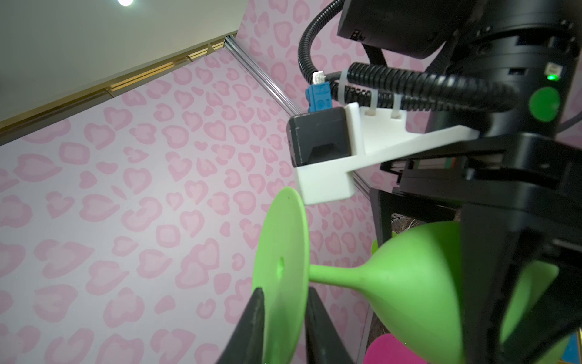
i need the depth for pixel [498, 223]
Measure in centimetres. roughly 7.4 centimetres
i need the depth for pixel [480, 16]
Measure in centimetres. roughly 10.8 centimetres
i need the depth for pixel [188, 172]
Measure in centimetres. roughly 56.2 centimetres
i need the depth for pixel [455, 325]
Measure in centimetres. roughly 9.4 centimetres
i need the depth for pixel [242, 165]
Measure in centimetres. roughly 64.9 centimetres
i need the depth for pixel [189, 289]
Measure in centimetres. roughly 46.3 centimetres
